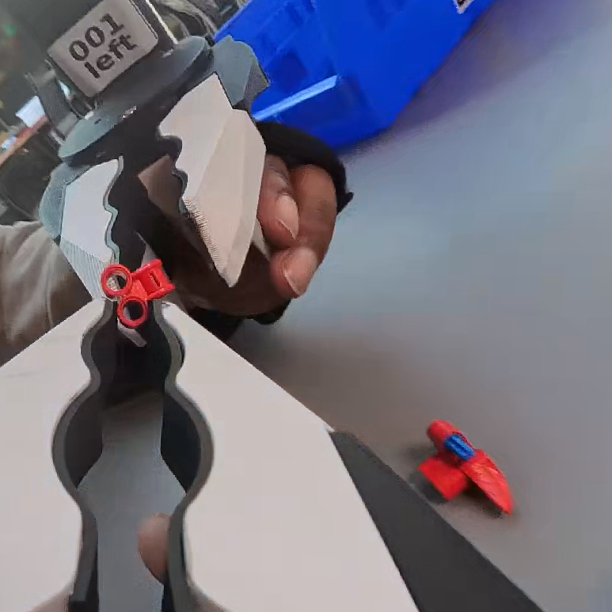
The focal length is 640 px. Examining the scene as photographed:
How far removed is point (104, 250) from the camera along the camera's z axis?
0.175 metres

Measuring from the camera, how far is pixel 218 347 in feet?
0.372

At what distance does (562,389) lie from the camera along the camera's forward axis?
0.704 feet

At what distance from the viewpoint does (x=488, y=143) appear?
0.372 m

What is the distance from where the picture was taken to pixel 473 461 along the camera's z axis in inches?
7.70

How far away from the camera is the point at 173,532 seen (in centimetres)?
7.5

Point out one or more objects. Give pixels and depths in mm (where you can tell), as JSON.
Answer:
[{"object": "blue pin", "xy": [461, 447], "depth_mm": 198}, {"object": "small red connector", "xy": [134, 310]}]

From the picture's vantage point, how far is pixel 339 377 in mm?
280
